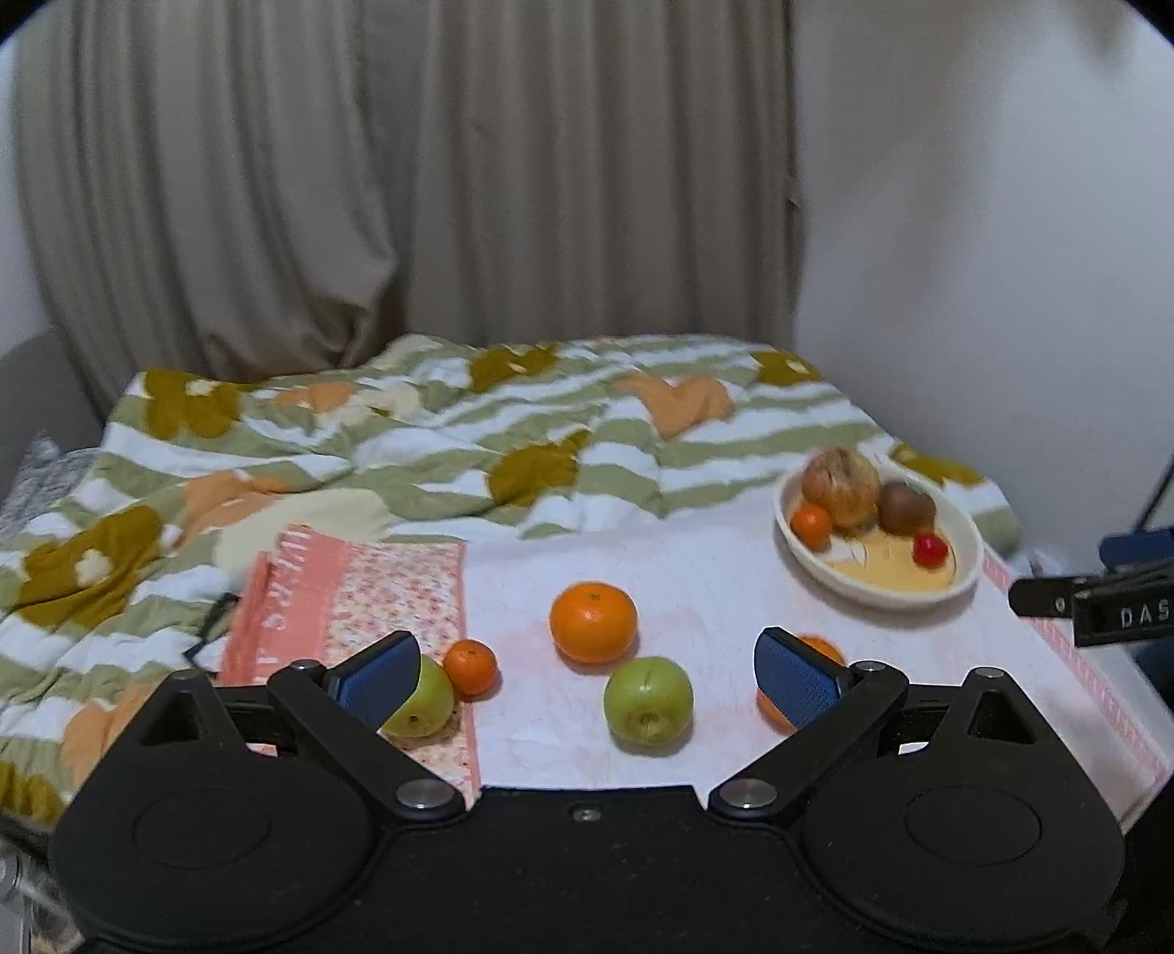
Set the gripper width for the green apple located at (x=650, y=693): how wide is it in m?
Answer: 0.051
distance the green apple located at (x=650, y=693) and the striped quilt located at (x=438, y=439)
(in m)
Answer: 0.757
